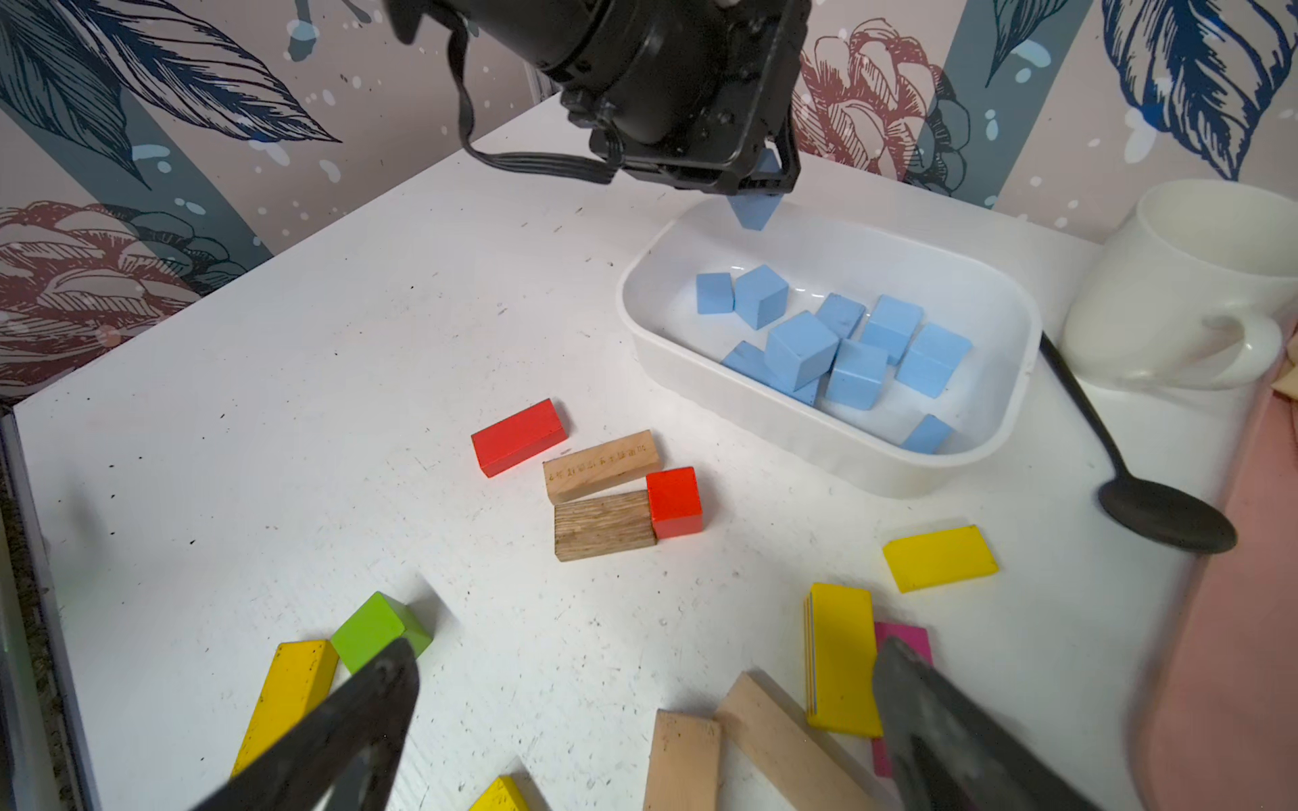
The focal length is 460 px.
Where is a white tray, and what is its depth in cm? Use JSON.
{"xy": [849, 260], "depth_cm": 34.7}
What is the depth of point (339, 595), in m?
0.28
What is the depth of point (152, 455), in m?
0.36
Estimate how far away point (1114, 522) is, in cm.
26.0
